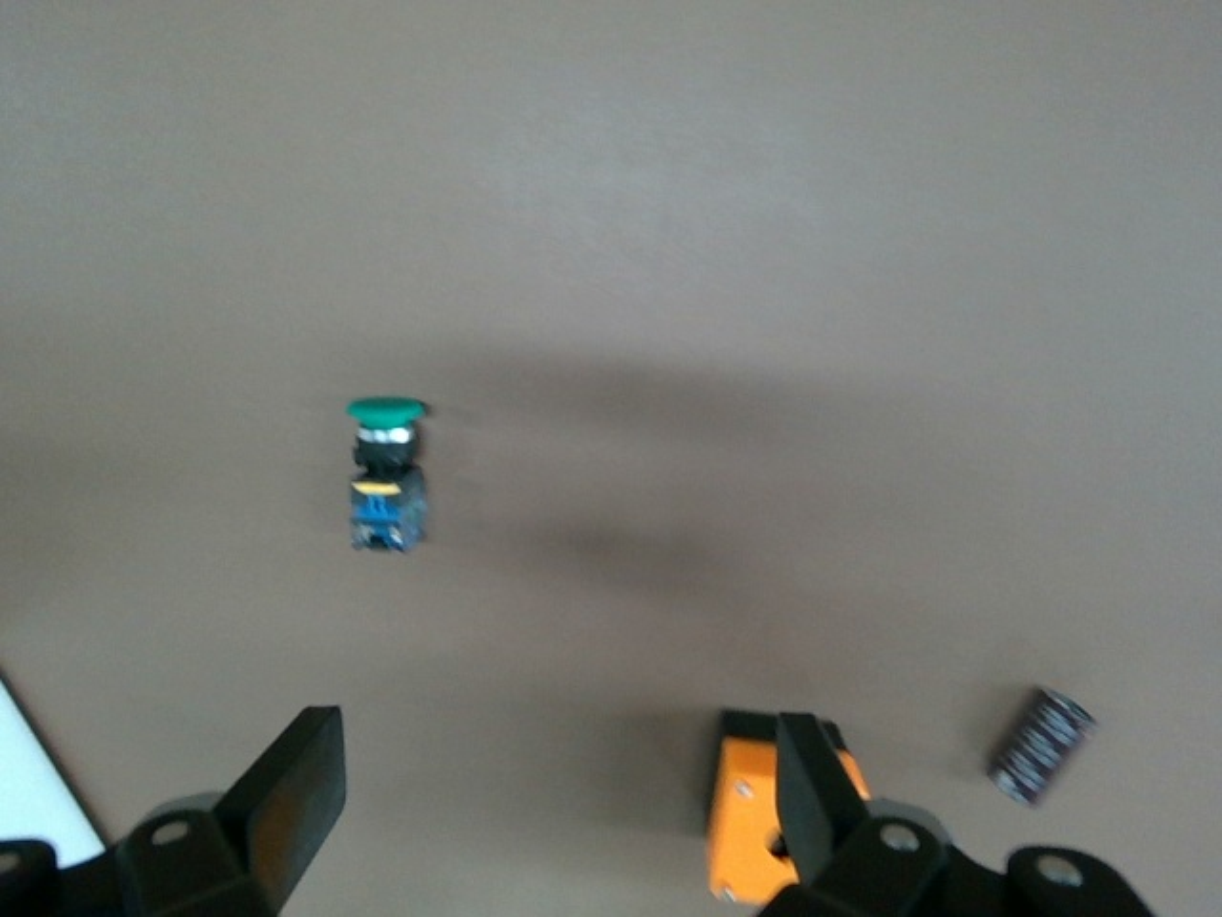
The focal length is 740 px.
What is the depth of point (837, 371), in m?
0.391
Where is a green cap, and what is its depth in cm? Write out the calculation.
Location: (375, 411)
Endpoints: (348, 413), (424, 413)
Span in the image = 424 - 348 = 76 px
Real span: about 3.8 cm
Distance = focal length * real span / span in the image = 740 * 3.8 / 76 = 37.0 cm
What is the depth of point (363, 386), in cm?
40.3
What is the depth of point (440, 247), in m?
0.383
